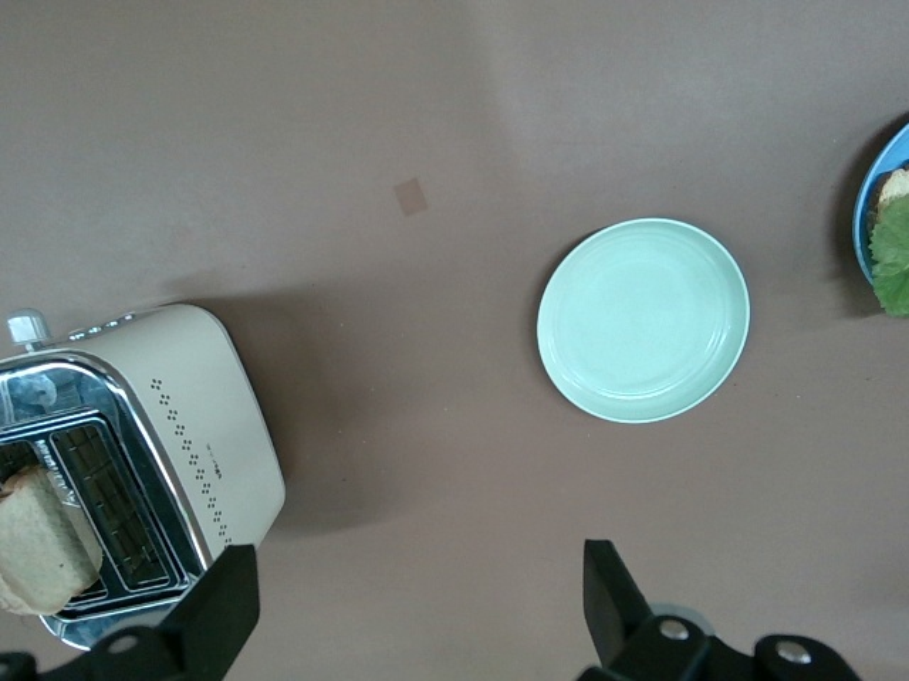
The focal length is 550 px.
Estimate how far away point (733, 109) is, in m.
0.483
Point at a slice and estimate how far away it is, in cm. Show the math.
Location: (49, 566)
Endpoints: (51, 485), (51, 613)
Apparent size = 613 - 485 = 128 px
Real size ≈ 9.1 cm
Depth = focal length × real size / apparent size = 550 × 9.1 / 128 = 39.1 cm
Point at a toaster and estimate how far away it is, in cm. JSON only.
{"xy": [137, 412], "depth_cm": 38.6}
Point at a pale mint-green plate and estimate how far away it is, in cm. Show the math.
Location: (642, 322)
Endpoints: (539, 320), (749, 320)
Apparent size = 749 - 539 = 210 px
Real size ≈ 19.8 cm
Depth = focal length × real size / apparent size = 550 × 19.8 / 210 = 51.9 cm
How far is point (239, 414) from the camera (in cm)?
51.0
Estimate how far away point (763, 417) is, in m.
0.563
